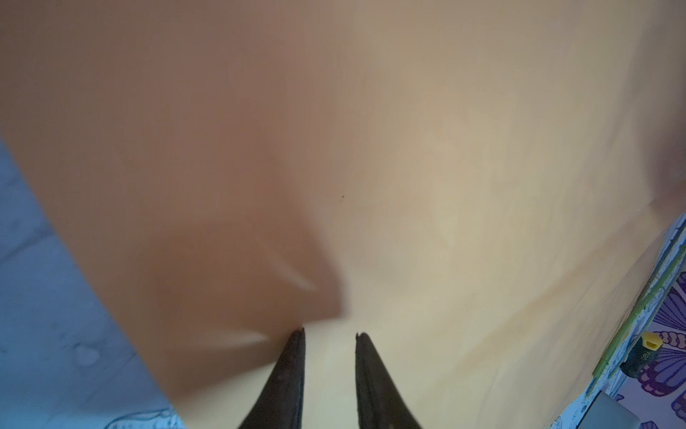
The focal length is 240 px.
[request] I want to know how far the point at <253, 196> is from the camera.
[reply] Roughly 7.4cm.
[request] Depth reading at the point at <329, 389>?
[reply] Depth: 11.2cm.
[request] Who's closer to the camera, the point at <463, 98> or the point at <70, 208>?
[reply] The point at <70, 208> sits closer.
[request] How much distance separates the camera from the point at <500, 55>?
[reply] Roughly 10.1cm from the viewpoint.
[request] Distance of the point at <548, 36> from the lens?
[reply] The depth is 11.2cm.
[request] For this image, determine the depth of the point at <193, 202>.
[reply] It's about 6.7cm away.
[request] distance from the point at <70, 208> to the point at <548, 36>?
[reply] Somewhere around 18.9cm.
